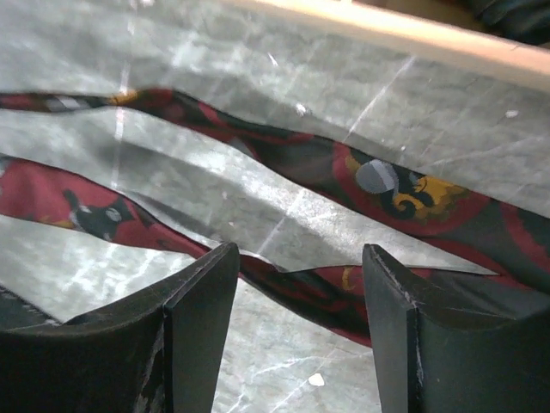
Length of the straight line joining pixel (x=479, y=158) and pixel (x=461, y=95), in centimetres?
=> around 2.9 centimetres
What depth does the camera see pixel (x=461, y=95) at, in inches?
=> around 6.2 inches
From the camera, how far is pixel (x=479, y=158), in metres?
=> around 0.160 metres
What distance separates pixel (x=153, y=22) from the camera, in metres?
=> around 0.220 metres
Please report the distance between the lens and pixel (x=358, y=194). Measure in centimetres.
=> around 18.4 centimetres
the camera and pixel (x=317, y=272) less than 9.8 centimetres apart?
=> no
